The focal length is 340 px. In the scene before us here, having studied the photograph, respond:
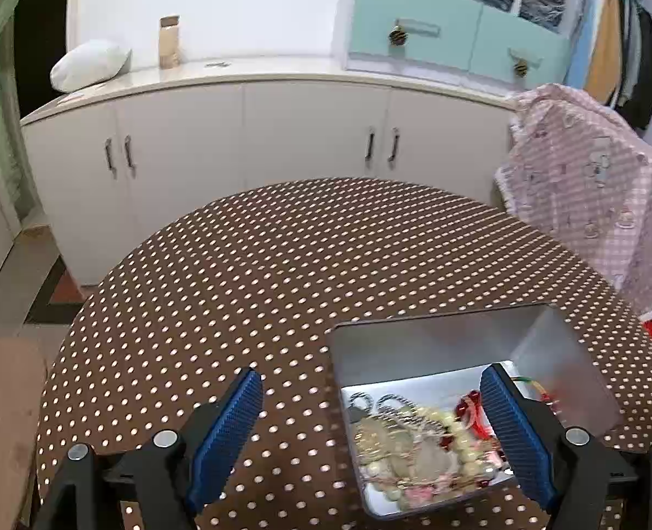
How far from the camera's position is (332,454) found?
0.170 metres

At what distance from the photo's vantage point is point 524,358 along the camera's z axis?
199mm

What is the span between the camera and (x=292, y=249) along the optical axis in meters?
0.306

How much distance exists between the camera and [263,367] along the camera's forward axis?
21.2cm

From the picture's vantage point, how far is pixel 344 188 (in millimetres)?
402

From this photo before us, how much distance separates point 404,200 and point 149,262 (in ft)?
0.943

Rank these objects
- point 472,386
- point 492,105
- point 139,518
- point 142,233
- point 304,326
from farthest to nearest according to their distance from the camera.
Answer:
1. point 142,233
2. point 492,105
3. point 304,326
4. point 472,386
5. point 139,518

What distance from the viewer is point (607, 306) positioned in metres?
0.264

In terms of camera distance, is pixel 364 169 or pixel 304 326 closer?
pixel 304 326

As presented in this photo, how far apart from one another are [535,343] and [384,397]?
0.350 feet

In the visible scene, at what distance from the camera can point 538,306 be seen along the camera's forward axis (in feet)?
0.577

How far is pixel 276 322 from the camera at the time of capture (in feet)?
0.794

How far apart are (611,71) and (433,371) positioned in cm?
124.4

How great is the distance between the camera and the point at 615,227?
0.556 m

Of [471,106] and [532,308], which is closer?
[532,308]

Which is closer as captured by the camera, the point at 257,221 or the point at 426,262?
the point at 426,262

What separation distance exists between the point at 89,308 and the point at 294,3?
1206 mm

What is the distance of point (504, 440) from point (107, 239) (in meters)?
1.207

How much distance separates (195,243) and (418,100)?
2.454 ft

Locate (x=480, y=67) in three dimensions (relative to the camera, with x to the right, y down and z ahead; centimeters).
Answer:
(44.3, -61.3, 82.1)

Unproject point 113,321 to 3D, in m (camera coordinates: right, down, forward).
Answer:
(-0.173, 0.042, 0.230)

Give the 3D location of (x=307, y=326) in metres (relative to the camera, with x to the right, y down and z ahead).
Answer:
(-0.014, 0.044, 0.242)

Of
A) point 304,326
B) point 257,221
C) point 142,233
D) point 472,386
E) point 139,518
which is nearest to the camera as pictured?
point 139,518
